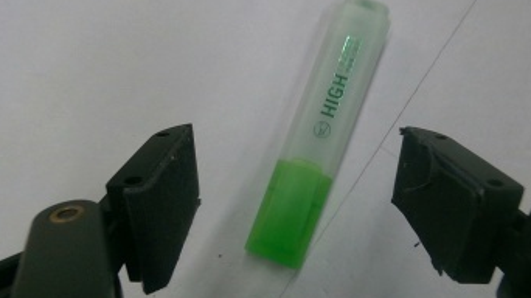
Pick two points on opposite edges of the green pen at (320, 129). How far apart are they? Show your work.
Physical size ≈ 2.4 cm
Edge pixels: (294, 120), (347, 140)
Apparent size = sqrt((347 - 294)^2 + (140 - 120)^2) = 57 px
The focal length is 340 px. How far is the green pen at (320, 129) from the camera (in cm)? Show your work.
Distance = focal length * physical size / apparent size = 340 * 2.4 / 57 = 14.3 cm
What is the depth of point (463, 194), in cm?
8.0
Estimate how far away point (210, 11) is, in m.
0.166
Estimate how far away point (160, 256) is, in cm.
8.5
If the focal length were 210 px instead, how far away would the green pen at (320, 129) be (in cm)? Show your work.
Distance = focal length * physical size / apparent size = 210 * 2.4 / 57 = 8.8 cm
